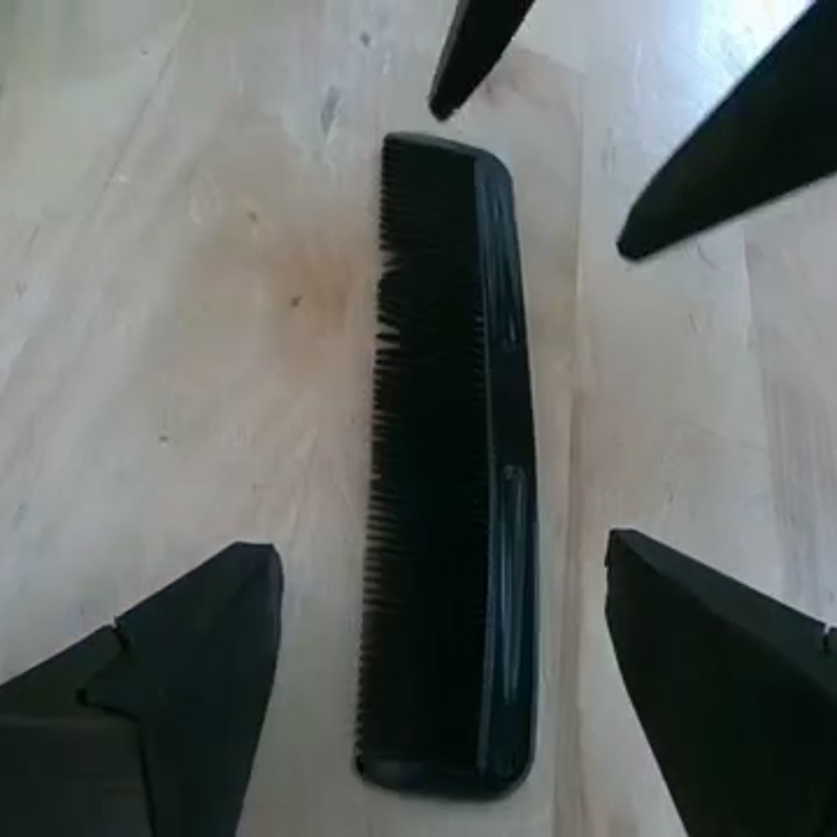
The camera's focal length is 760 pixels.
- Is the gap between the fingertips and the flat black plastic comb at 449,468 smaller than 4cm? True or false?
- True
